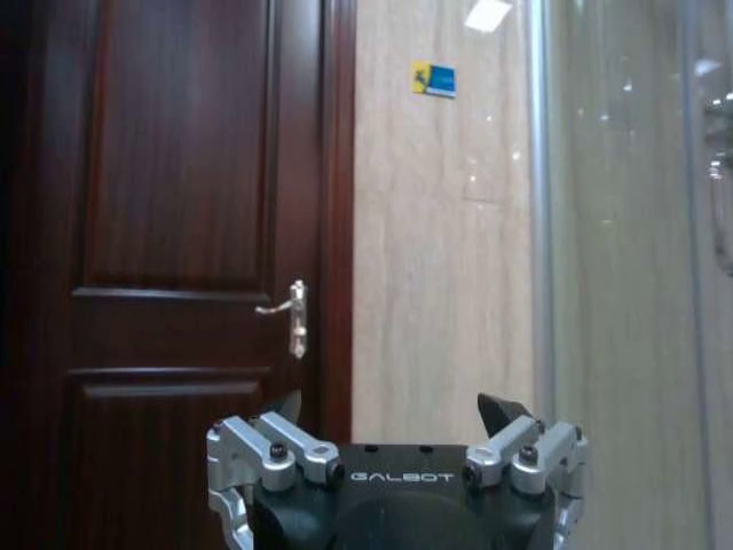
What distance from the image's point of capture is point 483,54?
1069 mm

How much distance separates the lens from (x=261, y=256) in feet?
3.158

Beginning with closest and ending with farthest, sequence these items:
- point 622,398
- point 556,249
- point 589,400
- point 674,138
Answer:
point 674,138 → point 622,398 → point 589,400 → point 556,249

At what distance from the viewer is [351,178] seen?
0.920 metres

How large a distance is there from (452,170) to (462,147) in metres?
0.059

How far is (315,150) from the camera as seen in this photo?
101.3cm

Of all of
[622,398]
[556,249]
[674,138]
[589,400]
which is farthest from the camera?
[556,249]

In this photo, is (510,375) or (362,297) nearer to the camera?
(362,297)

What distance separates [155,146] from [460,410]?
3.005ft

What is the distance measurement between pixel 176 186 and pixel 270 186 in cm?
22.7

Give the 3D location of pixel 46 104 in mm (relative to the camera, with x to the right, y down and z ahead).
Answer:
(-764, -307, 858)

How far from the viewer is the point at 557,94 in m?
1.060

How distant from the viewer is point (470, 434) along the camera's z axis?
37.65 inches

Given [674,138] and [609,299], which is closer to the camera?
[674,138]

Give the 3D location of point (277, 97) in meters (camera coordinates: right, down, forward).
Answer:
(-0.261, -0.368, 0.998)

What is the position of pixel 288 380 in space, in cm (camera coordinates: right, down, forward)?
(-22.2, 19.2, 95.4)

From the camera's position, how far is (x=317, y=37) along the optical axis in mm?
1035

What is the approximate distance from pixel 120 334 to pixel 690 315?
1.184 m

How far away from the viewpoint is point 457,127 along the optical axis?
102.7cm

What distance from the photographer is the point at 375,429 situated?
908 millimetres

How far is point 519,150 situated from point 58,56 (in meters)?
1.182

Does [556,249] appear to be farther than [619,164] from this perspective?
Yes

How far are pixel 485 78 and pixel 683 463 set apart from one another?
0.819 m
